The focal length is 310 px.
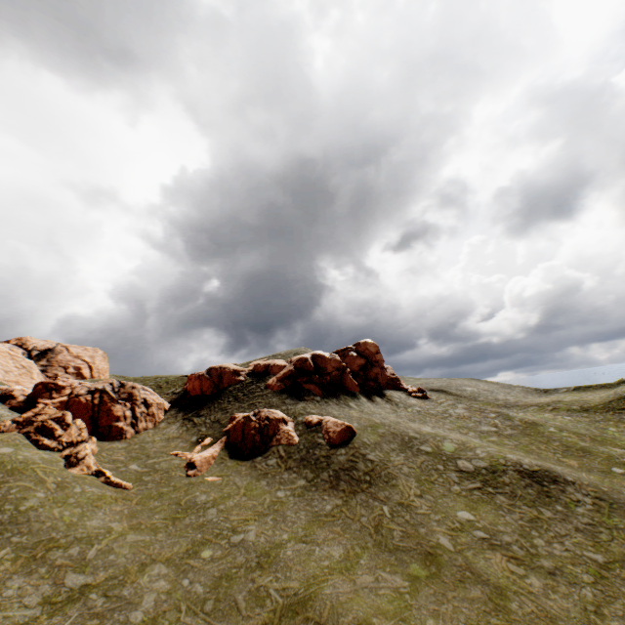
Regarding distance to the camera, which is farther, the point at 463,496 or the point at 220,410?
the point at 220,410

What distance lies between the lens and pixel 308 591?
578 inches

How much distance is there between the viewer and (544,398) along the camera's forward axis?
58.2 m

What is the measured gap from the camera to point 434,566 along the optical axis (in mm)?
16625

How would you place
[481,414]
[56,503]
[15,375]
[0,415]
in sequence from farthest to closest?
[15,375] > [481,414] > [0,415] > [56,503]

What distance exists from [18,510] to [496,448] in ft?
117

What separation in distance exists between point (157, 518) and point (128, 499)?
294cm

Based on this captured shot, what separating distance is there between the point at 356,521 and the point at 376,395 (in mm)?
22353

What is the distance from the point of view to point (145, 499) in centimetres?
2127

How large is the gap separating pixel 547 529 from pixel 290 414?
2128cm

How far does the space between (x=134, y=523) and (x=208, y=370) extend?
79.6 feet

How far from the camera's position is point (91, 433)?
2964cm

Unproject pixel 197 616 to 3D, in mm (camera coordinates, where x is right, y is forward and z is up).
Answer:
(-4966, 13523, -13164)

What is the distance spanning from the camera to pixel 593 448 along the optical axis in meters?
31.8

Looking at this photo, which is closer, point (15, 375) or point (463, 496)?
point (463, 496)

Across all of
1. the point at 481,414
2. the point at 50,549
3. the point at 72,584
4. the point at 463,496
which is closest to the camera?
the point at 72,584

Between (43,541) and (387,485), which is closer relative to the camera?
(43,541)

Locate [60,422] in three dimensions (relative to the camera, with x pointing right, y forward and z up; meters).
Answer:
(-20.11, 24.89, -8.75)

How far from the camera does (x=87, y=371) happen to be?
5872 cm

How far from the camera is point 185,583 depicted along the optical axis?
1505 centimetres

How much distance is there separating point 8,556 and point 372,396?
33986mm

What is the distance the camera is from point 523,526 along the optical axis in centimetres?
2011

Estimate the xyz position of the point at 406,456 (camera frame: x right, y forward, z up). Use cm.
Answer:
(797, 2642, -1218)
